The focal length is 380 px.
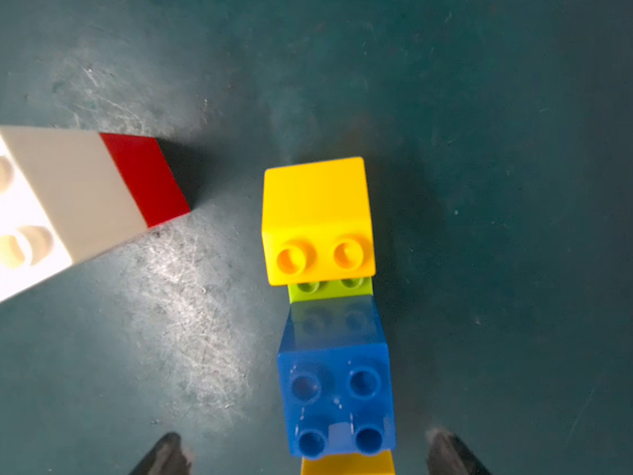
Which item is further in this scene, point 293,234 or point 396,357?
point 396,357

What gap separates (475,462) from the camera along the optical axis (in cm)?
8.8

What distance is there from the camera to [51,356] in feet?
0.554

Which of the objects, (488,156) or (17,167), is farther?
(488,156)

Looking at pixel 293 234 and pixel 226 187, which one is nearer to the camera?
pixel 293 234

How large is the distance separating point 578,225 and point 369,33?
11.2 cm

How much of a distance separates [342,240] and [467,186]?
76mm

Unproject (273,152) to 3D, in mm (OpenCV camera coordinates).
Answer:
(-18, -33, 157)

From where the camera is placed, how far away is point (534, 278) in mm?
166

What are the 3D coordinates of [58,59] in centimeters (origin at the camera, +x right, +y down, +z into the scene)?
(-10.7, -6.8, 15.0)

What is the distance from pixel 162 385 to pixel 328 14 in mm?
167

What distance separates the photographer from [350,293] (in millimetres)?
136

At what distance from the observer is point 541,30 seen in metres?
0.152

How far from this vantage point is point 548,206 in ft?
0.532

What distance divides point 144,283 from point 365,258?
0.105 m

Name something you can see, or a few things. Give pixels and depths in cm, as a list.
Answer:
- red-and-white handle [42, 202]: 7.9 cm

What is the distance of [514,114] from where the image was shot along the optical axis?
0.513 feet

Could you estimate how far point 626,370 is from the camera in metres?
0.173
